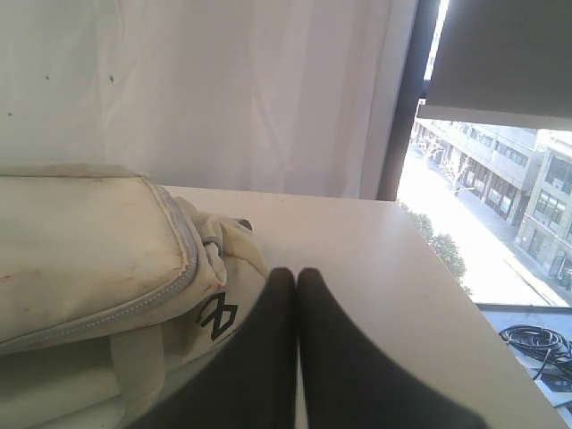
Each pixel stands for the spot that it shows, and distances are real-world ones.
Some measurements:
The spot at (24, 107) and the spot at (66, 387) are 538 millimetres apart.
The camera sees the spot at (24, 107) at a depth of 709 millimetres.
Depth-wise, of the spot at (351, 56) and the spot at (66, 387), the nearer is the spot at (66, 387).
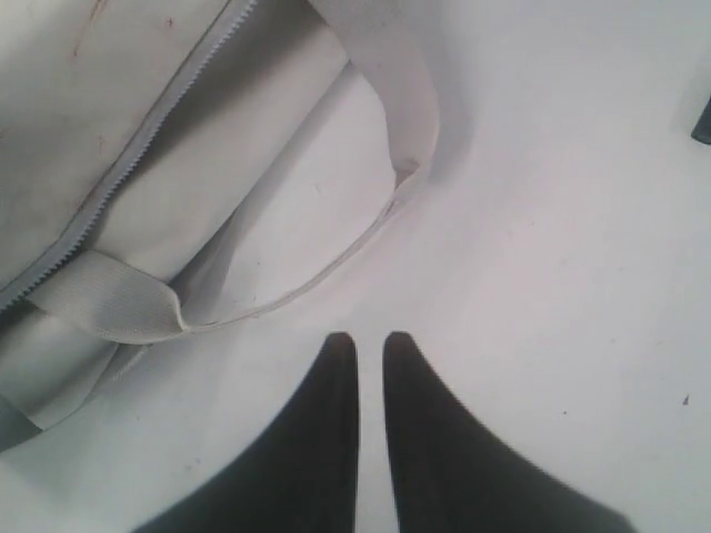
The spot at (127, 114) and the spot at (449, 227) are 162 millimetres apart.
The camera sees the spot at (407, 443) at a depth of 78 millimetres.
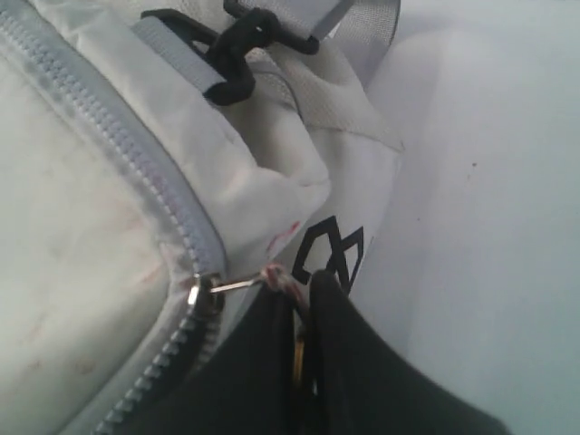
The spot at (312, 306) and the spot at (392, 245) are 141 millimetres apart.
The camera sees the spot at (312, 306) at a depth of 98 millimetres.
